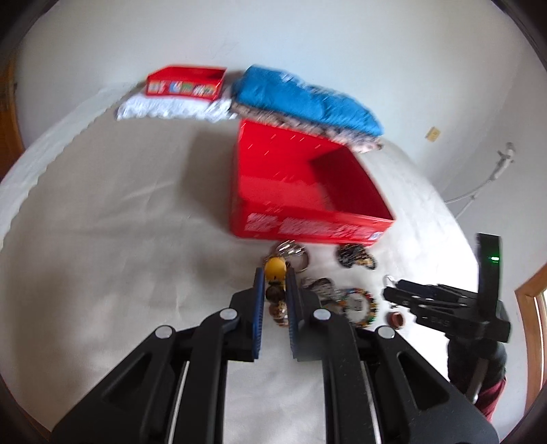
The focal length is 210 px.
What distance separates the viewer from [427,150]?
3.171ft

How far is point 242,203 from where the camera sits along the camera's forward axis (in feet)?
0.751

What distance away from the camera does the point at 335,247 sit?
0.313 metres

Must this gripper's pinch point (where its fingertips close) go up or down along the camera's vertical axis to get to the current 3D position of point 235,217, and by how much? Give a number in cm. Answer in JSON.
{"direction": "up", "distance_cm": 4.4}

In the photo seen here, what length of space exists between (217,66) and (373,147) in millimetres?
645

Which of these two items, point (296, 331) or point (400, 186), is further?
point (400, 186)

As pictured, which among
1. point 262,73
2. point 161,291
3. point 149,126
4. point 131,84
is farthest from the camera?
point 131,84

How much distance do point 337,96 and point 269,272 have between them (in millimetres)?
657

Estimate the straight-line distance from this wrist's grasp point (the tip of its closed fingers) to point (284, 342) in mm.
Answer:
117

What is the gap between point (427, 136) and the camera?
89.2 centimetres

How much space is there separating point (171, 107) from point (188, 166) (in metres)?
0.249

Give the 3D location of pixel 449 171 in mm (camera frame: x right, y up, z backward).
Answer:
(1287, 389, -1107)

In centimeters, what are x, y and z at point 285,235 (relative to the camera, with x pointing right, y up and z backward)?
(1.4, -1.4, -27.7)

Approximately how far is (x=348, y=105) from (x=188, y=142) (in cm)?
49.0

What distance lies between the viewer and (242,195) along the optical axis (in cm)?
22.4

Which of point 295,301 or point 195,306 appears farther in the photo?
point 195,306

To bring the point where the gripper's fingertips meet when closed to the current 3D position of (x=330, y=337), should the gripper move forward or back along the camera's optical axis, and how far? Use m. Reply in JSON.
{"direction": "back", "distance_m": 0.067}

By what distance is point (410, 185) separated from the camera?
601mm

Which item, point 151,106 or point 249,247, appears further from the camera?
point 151,106

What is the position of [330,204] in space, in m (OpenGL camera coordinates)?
(0.103, 0.038, -0.380)

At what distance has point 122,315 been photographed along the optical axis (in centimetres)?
16.1

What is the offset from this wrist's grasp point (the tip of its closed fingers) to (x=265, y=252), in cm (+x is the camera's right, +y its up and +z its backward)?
(-1.1, -0.2, -14.0)

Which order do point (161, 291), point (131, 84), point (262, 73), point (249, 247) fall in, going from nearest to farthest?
point (161, 291) < point (249, 247) < point (262, 73) < point (131, 84)

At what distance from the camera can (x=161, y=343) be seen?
0.058 meters

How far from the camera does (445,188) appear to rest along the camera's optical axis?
1.216 m

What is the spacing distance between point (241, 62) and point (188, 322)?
0.821 metres

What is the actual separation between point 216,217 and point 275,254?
0.311ft
